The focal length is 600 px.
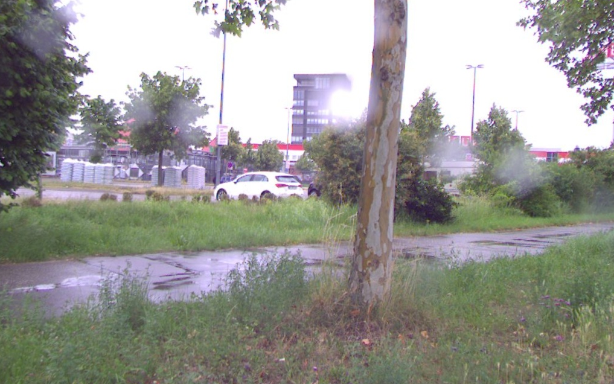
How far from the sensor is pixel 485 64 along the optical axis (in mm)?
60242

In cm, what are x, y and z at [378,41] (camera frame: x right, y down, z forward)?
(59, -121, 508)

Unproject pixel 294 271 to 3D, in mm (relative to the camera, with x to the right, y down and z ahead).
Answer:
(-150, 864, 6811)

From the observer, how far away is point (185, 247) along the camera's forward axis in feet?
36.4

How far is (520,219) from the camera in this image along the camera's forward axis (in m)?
21.0

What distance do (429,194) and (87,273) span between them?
1265cm

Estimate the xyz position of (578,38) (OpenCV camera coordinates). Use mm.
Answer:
(6301, -3475, 14757)

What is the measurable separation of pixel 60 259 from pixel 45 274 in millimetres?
1436

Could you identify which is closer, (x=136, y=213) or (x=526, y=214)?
(x=136, y=213)

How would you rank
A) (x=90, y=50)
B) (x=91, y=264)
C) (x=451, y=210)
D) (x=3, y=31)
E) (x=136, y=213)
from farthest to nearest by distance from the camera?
(x=451, y=210) > (x=90, y=50) > (x=136, y=213) > (x=91, y=264) > (x=3, y=31)

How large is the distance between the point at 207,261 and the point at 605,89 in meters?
14.3

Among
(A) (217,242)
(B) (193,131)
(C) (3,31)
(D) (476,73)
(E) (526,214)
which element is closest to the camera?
(C) (3,31)

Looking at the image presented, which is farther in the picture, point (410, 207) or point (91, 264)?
point (410, 207)

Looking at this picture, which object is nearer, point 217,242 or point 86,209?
point 217,242

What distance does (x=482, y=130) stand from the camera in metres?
39.2

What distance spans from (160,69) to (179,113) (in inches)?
112

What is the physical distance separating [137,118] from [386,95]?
3322 cm

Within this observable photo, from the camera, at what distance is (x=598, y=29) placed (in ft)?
56.1

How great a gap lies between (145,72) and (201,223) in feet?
80.4

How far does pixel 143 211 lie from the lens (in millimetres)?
15263

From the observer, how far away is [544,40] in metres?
15.6

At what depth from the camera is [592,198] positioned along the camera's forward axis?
2944 cm

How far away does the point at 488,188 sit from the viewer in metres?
24.7
